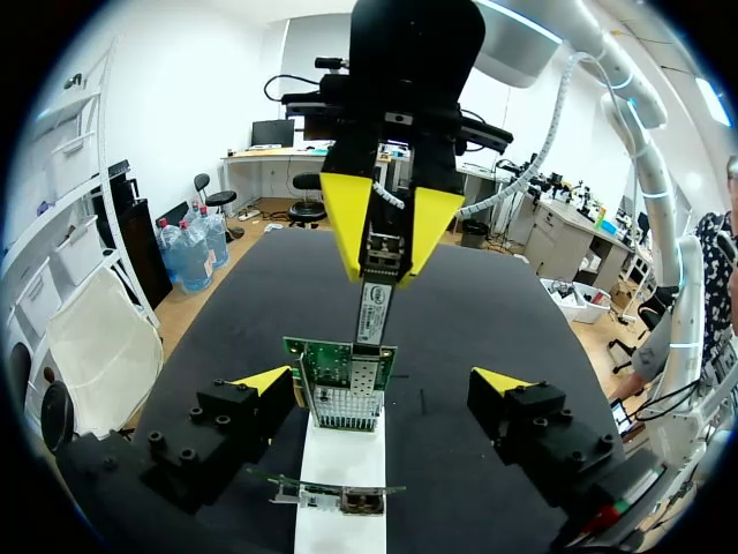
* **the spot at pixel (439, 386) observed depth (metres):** 0.27
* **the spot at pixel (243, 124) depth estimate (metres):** 2.12
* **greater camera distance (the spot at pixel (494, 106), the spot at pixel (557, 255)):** spot at pixel (494, 106)
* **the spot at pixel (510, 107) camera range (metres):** 1.98
